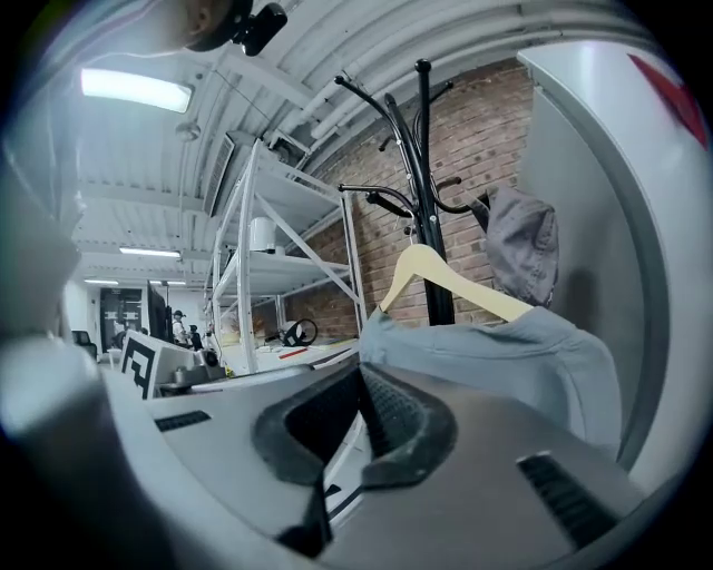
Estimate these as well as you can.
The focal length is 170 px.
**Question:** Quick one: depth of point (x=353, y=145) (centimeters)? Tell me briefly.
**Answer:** Point (x=353, y=145) is at a depth of 113.5 centimeters.

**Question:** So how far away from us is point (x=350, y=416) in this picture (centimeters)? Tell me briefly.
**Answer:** The depth of point (x=350, y=416) is 8.9 centimeters.

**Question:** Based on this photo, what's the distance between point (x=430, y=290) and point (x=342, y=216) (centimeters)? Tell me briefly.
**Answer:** A string stretched from point (x=430, y=290) to point (x=342, y=216) would measure 94.5 centimeters.

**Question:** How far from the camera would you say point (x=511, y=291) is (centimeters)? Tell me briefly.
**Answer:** Point (x=511, y=291) lies at roughly 17.9 centimeters from the camera.

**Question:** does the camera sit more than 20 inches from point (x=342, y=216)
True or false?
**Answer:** True.

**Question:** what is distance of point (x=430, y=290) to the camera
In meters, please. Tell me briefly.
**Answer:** From the viewpoint of this photo, point (x=430, y=290) is 0.314 meters away.

